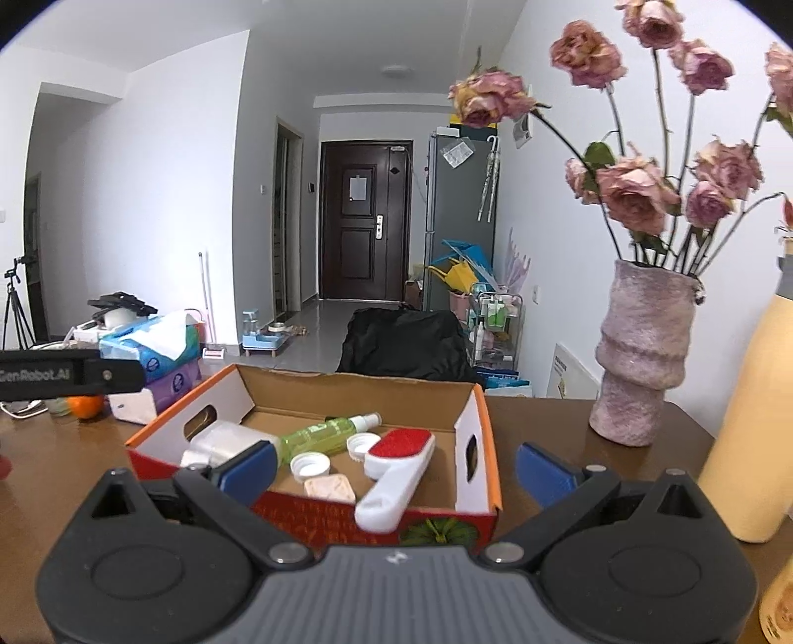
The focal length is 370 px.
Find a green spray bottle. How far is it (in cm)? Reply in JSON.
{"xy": [327, 434], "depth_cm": 40.7}
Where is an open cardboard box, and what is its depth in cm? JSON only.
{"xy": [483, 446], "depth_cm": 32.7}
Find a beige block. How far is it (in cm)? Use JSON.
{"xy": [330, 488], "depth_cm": 30.8}
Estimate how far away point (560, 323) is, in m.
1.413
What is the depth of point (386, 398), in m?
0.466
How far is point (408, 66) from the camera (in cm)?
282.9
